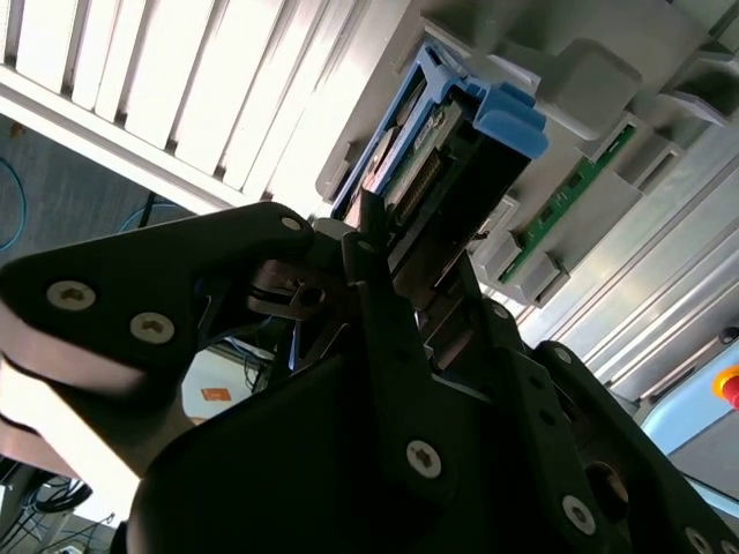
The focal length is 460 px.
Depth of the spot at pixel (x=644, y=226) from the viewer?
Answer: Maybe 346 mm.
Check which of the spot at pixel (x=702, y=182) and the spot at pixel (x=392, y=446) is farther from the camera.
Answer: The spot at pixel (x=702, y=182) lies farther out.
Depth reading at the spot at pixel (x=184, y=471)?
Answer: The spot at pixel (x=184, y=471) sits about 57 mm away.
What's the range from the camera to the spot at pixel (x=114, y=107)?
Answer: About 329 mm from the camera.
